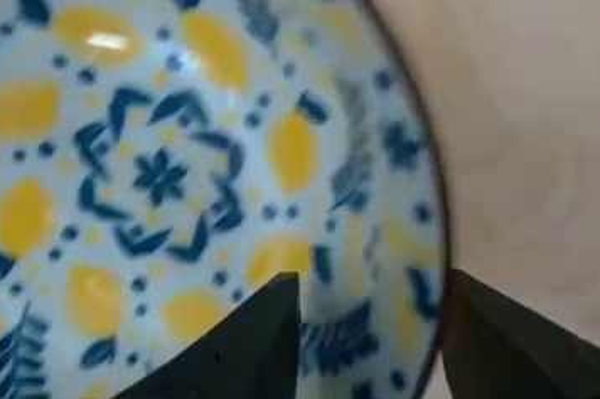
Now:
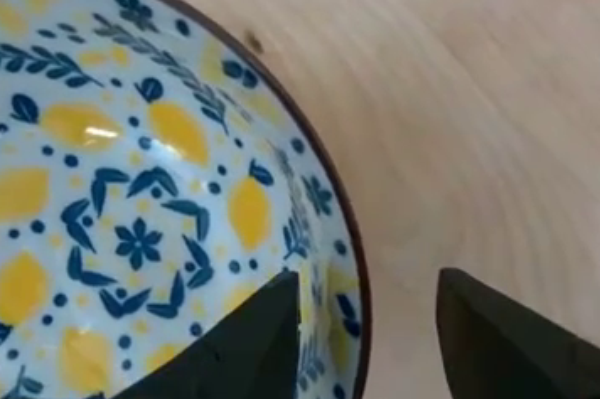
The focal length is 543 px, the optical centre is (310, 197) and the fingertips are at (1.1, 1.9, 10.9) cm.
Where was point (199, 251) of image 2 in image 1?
[229, 192]
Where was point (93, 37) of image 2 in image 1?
out of view
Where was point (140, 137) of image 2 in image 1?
[170, 53]
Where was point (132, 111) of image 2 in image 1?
[161, 21]
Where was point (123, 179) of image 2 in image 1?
[146, 102]
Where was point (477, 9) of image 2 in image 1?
out of view
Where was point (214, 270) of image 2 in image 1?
[245, 214]
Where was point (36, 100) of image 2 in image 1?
out of view
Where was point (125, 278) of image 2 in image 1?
[143, 215]
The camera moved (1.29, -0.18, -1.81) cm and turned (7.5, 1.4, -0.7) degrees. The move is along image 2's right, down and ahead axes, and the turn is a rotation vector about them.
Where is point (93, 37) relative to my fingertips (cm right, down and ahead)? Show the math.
Match in image 1: out of view, so can't triangulate
Depth ≈ 11.5 cm
Right of the camera = (x − centre x) × depth / focal length = (93 − 310) × 11.5 / 543 = -4.6 cm
Down from the camera = (y − centre y) × depth / focal length = (37 − 197) × 11.5 / 543 = -3.4 cm
Offset = (right, down, depth) − fingertips = (-4.6, -3.4, 11.5) − (1.1, 1.9, 10.9) = (-5.7, -5.3, 0.6) cm
If I closed now, would that point be between the fingertips? no
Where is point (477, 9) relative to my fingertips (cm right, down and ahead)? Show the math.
Match in image 1: out of view, so can't triangulate
Depth ≈ 13.4 cm
Right of the camera = (x − centre x) × depth / focal length = (477 − 310) × 13.4 / 543 = 4.1 cm
Down from the camera = (y − centre y) × depth / focal length = (9 − 197) × 13.4 / 543 = -4.6 cm
Offset = (right, down, depth) − fingertips = (4.1, -4.6, 13.4) − (1.1, 1.9, 10.9) = (3.0, -6.5, 2.5) cm
If I closed now, would that point be between the fingertips? no
